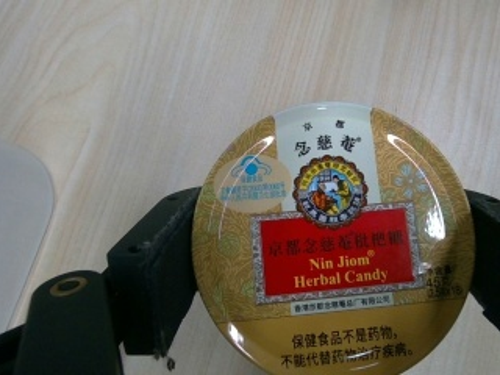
**How much is the width of the red label?**
0.5 inches

**How far from the camera would you say the red label is?
[1] 3.1 inches [2] 5.1 inches**
[1]

**Tell me how long the red label is, end to end.
[1] 1.4 inches [2] 4.8 inches [3] 0.7 inches [4] 2.6 inches**
[1]

